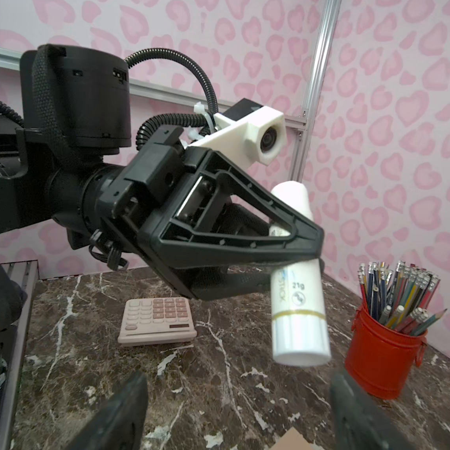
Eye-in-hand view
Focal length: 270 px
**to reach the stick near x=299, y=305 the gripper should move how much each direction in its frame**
0.028 m right, 0.003 m up, 0.024 m forward

